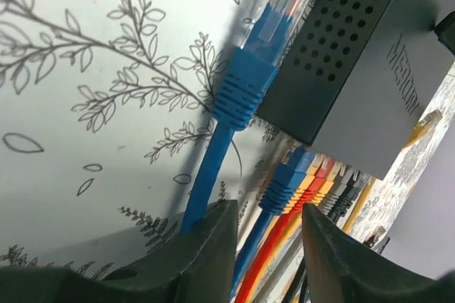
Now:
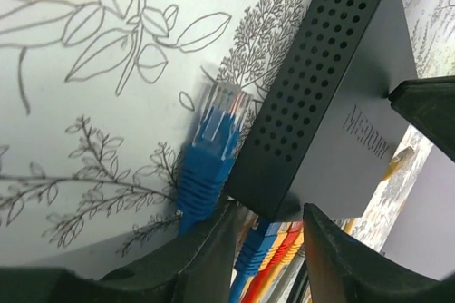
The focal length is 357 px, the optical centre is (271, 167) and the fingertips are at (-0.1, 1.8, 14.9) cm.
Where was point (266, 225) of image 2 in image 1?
[298, 157]
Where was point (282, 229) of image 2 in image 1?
[313, 165]
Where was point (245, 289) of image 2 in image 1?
[266, 234]
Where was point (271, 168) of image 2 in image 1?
[310, 91]
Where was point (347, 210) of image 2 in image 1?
[370, 166]
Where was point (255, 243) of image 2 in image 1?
[284, 177]
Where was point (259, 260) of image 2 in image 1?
[286, 199]
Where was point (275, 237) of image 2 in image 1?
[303, 176]
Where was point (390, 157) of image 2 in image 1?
[416, 120]
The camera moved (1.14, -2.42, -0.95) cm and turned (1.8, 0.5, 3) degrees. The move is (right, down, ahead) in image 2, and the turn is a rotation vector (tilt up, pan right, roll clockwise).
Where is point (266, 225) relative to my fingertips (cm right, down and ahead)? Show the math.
Match in image 1: (298, 157)
Lens distortion: small
Corrected for the turn = (298, 157) rotated by (-1.8, -0.5, -3) degrees = (295, 167)
Parallax in y = 167 - 225 = -58 px
Pixels from centre = 167 - 167 = 0 px
Depth = (focal length × move down - pixels from centre × move ahead) / parallax = (357 × (-2.42) - 0 × (-0.95)) / (-58) = (-863.94 - 0) / (-58) = -863.94 / (-58) = 14.9 cm
Right of the camera = (x - centre x) × depth / focal length = (266 - 271) × 14.9 / 357 = -0.2 cm
Down from the camera = (y - centre y) × depth / focal length = (225 - 167) × 14.9 / 357 = 2.4 cm
From the fingertips = (right, down, depth) - fingertips = (-0.2, 2.4, 14.9) - (-0.1, 1.8, 14.9) = (-0.1, 0.6, 0.0) cm
Would the fingertips close on that exact spot? yes
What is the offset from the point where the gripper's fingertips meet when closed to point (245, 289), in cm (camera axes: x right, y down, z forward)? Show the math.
Match in image 1: (266, 234)
Lens distortion: small
Corrected for the turn = (266, 234) rotated by (-1.8, -0.5, -3) degrees = (267, 246)
Parallax in y = 246 - 289 = -43 px
Pixels from centre = 246 - 167 = 79 px
Depth = (focal length × move down - pixels from centre × move ahead) / parallax = (357 × (-2.42) - 79 × (-0.95)) / (-43) = (-863.94 - (-75.05)) / (-43) = -788.89 / (-43) = 18.3 cm
Right of the camera = (x - centre x) × depth / focal length = (245 - 271) × 18.3 / 357 = -1.3 cm
Down from the camera = (y - centre y) × depth / focal length = (289 - 167) × 18.3 / 357 = 6.3 cm
From the fingertips = (right, down, depth) - fingertips = (-1.3, 6.3, 18.3) - (-0.1, 1.8, 14.9) = (-1.2, 4.5, 3.4) cm
Would the fingertips close on that exact spot? no
